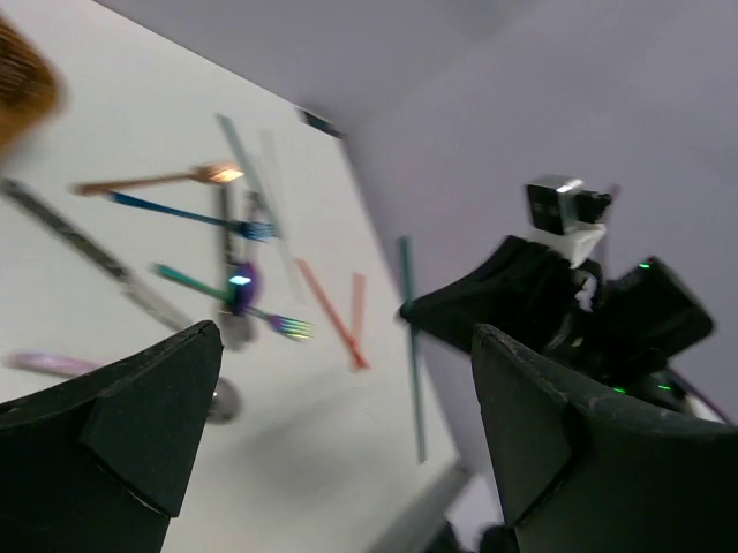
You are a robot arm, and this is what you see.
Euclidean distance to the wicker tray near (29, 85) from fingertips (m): 0.376
